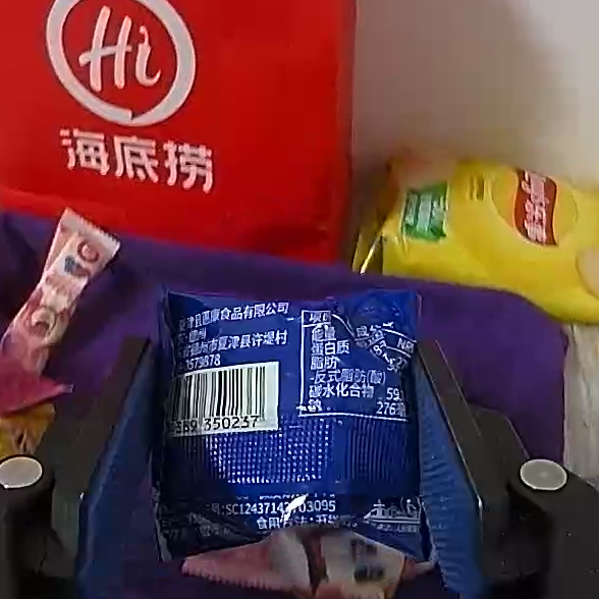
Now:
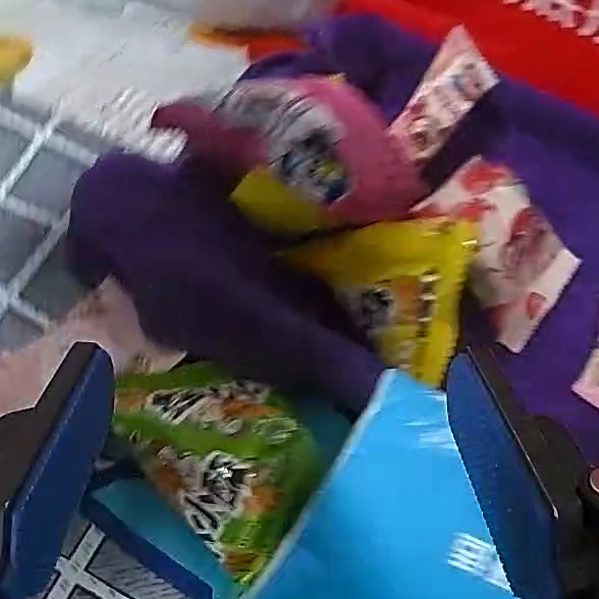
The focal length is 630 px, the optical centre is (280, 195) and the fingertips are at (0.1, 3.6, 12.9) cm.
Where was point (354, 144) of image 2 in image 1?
out of view
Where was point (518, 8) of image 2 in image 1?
[112, 176]
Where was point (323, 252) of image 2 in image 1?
out of view
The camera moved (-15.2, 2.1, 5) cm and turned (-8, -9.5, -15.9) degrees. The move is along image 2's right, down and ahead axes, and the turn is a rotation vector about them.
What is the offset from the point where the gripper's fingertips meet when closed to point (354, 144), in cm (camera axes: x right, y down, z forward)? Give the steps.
In image 1: out of view, so can't triangulate
Depth by eye ≈ 22.4 cm
Right of the camera = (x − centre x) × depth ÷ focal length = (354 − 280) × 22.4 ÷ 630 = 2.6 cm
Down from the camera = (y − centre y) × depth ÷ focal length = (144 − 195) × 22.4 ÷ 630 = -1.8 cm
Offset = (right, down, depth) − fingertips = (2.6, -1.8, 22.4) − (0.1, 3.6, 12.9) = (2.5, -5.4, 9.5) cm
Would closing now pinch that exact spot? no
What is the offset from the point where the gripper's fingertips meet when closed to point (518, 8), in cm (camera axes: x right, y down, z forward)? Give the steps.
In image 1: (112, 176)
Lens distortion: too large to triangulate
Depth by eye ≈ 31.0 cm
Right of the camera ≈ 12.7 cm
Down from the camera ≈ -10.0 cm
Offset = (right, down, depth) − fingertips = (12.7, -10.0, 31.0) − (0.1, 3.6, 12.9) = (12.6, -13.6, 18.1) cm
Would closing now pinch that exact spot? no
